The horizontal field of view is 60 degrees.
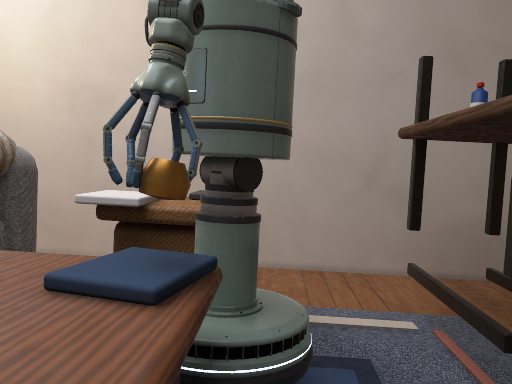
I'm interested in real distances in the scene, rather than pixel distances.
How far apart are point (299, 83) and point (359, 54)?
1.280 ft

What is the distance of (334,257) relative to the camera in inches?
106.64

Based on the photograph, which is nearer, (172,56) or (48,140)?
(172,56)

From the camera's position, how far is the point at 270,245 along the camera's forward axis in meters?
2.72

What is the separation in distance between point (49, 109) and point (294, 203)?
1.61 metres

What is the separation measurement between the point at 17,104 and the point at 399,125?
2.33 m

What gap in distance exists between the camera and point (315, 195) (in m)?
2.69

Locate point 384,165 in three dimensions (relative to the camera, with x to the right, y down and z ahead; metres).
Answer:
(0.769, -0.159, 2.663)

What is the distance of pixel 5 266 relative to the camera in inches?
29.83

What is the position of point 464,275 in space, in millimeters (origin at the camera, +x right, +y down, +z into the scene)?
(1257, 503, 2681)

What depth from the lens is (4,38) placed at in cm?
271.9

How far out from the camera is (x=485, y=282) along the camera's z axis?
2.64 meters

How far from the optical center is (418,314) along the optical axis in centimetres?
193.8

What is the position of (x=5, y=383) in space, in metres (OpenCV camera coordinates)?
(-0.211, 0.162, 0.375)

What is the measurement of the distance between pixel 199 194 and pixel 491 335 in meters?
1.04

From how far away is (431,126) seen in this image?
1566 mm

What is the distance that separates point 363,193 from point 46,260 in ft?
7.00

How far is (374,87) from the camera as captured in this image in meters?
2.64

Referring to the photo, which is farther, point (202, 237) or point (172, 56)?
point (202, 237)

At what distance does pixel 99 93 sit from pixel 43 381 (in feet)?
8.44

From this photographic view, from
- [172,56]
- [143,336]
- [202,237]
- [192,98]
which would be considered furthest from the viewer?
[202,237]

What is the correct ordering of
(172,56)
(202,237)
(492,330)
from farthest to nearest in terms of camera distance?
(492,330) → (202,237) → (172,56)
